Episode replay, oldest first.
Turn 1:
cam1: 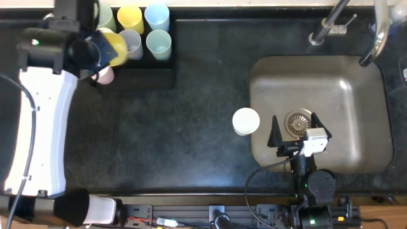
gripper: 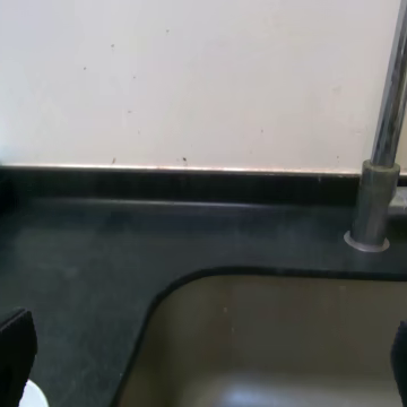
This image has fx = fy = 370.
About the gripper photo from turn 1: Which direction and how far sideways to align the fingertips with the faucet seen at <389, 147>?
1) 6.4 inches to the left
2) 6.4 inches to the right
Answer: 2)
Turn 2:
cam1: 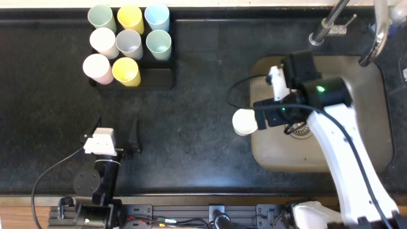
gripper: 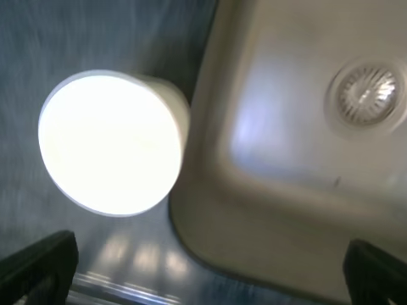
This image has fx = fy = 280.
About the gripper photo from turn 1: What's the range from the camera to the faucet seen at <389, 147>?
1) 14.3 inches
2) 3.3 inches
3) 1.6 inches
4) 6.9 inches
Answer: 1)
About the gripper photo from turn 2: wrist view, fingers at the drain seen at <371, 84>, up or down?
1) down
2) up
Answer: 2)
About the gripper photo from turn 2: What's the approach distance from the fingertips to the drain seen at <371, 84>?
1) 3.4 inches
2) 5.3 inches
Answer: 2)
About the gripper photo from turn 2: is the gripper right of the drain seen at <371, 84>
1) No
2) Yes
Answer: 1)
